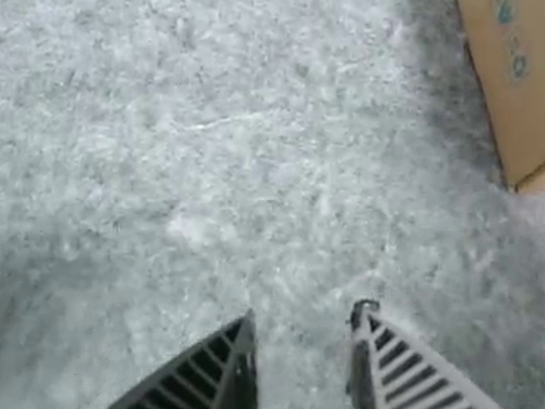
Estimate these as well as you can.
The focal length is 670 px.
Prompt: Judging by depth only, is the surface at 316,67 nearer to the viewer than the surface at 48,135? Write 1 for yes and 0 for no.
Response: 0

Prompt: how far away is the box at 520,43 from the camera in this shot
Report lengths in mm. Just the number.
Response: 239

Prompt: Judge whether the surface at 36,227 lies more than 300 mm away from the camera. Write 1 for yes and 0 for no.
Response: 0

Prompt: Of the surface at 462,279 and the surface at 46,311, which lies nearer to the camera?
Response: surface at 46,311

Prompt: How far from the camera would you say the surface at 360,227 is, in mm? Just the number.
Response: 225

Prompt: Estimate, in the real 3D scene, the distance from the box at 520,43 to the surface at 462,279. Report lengths in mm. Just the number.
Response: 87

Prompt: Where along the depth axis is the surface at 385,154, counting from the camera, in mm? Just the number.
Response: 240

Prompt: How far is the surface at 316,67 to the surface at 48,135, in mm? Just the number.
Response: 98

